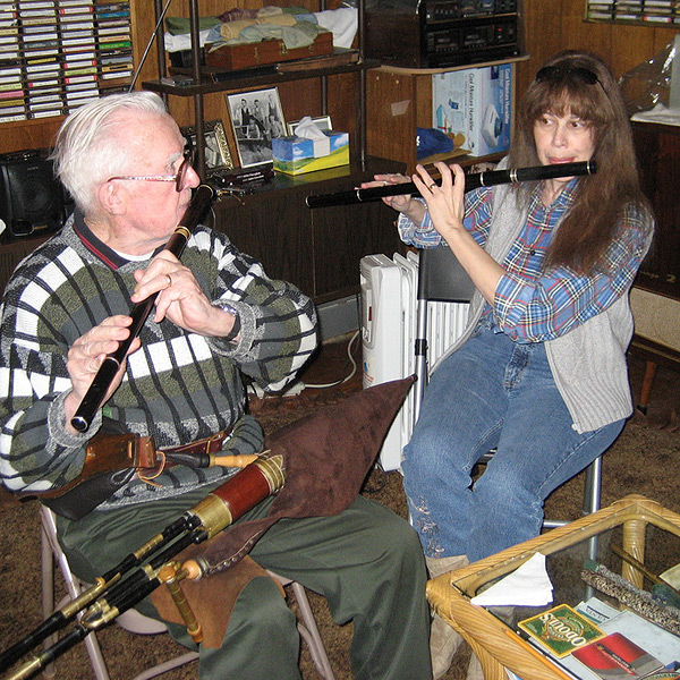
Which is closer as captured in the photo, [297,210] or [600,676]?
[600,676]

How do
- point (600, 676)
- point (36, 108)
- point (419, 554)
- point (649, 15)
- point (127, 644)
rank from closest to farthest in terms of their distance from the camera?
1. point (600, 676)
2. point (419, 554)
3. point (127, 644)
4. point (36, 108)
5. point (649, 15)

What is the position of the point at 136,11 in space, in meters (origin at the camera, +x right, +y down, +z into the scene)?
(-0.61, -0.99, 2.56)

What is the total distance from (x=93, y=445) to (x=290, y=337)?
1.21 feet

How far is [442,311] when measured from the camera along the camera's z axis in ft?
7.23

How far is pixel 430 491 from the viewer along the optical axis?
1.70 metres

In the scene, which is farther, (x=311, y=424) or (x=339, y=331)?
(x=339, y=331)

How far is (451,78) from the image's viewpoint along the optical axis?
3.09 metres

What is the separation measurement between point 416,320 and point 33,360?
100cm

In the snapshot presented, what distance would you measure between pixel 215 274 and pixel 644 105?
5.84ft

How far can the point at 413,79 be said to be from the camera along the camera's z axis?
285 centimetres

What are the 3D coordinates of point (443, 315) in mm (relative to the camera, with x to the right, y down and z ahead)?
(269, -63, 2209)

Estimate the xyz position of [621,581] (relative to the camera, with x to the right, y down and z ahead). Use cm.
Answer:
(46, 40, 140)

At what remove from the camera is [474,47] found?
9.46ft

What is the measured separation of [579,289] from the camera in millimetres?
1613

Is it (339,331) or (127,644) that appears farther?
(339,331)

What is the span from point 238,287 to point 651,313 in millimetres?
1674

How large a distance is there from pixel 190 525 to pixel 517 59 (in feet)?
7.86

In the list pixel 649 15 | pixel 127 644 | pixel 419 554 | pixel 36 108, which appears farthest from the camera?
pixel 649 15

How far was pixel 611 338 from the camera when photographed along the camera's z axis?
1.70 metres

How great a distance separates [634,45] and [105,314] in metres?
2.37

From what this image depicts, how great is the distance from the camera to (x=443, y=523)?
67.4 inches

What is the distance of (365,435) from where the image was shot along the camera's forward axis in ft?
4.67
